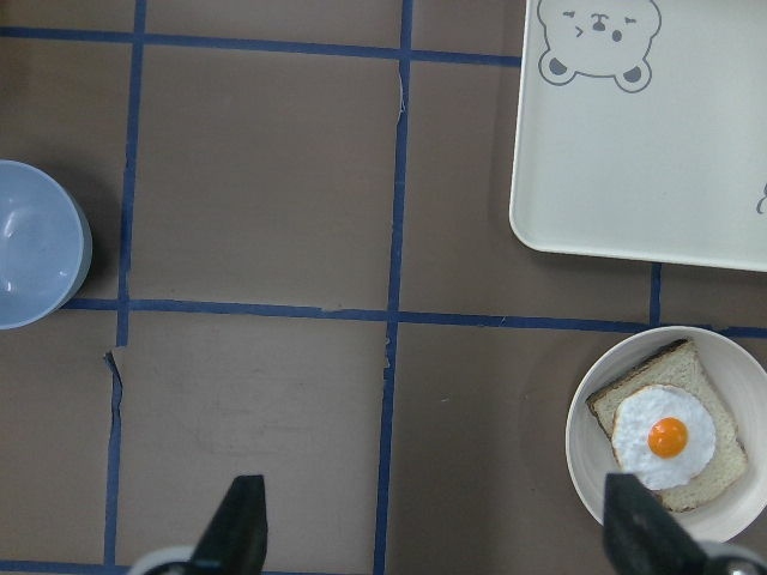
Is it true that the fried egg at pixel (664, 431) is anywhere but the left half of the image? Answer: yes
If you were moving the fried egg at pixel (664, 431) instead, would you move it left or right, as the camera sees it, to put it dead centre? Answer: left
